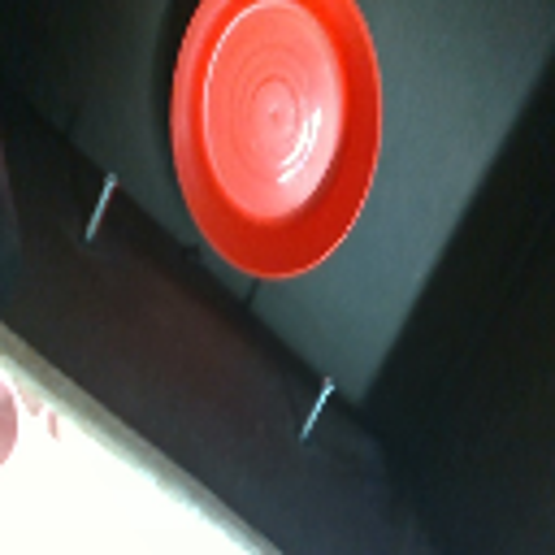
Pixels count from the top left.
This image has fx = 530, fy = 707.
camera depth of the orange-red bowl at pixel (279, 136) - 12.9 inches.
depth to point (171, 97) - 12.9 inches.
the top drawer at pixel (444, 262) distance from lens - 14.0 inches.
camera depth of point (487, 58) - 13.3 inches.
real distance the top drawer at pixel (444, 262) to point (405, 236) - 1.2 inches.
